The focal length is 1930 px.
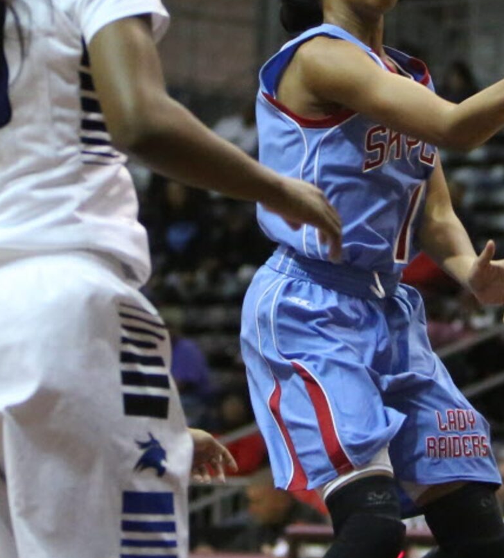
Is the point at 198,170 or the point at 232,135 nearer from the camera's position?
the point at 198,170

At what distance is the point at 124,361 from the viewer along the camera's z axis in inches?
112

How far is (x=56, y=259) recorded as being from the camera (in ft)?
9.31

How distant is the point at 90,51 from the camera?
9.25 feet

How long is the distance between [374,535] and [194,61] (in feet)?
58.5

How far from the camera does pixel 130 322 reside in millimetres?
2871

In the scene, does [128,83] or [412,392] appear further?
[412,392]

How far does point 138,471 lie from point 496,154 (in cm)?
1520

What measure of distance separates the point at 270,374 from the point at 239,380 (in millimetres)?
10419

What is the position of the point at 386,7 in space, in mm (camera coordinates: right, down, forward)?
(295, -597, 4258)

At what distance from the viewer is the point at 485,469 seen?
4297 millimetres

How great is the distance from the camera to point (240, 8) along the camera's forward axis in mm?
22220

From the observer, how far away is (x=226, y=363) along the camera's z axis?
16.1m

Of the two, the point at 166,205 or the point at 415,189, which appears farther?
the point at 166,205

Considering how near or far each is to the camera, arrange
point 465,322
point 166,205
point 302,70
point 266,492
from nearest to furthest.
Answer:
point 302,70
point 266,492
point 465,322
point 166,205

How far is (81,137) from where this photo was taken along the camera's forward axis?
9.50ft

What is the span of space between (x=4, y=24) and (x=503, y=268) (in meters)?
1.66

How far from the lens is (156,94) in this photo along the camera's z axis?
2779 mm

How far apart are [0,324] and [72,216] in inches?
7.7

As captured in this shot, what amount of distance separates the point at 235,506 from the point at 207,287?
4211mm

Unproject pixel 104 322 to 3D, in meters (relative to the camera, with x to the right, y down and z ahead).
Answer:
(-0.21, 0.06, 2.83)

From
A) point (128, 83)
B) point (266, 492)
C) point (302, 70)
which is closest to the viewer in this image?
point (128, 83)

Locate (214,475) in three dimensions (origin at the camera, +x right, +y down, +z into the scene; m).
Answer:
(-0.07, 0.37, 3.63)
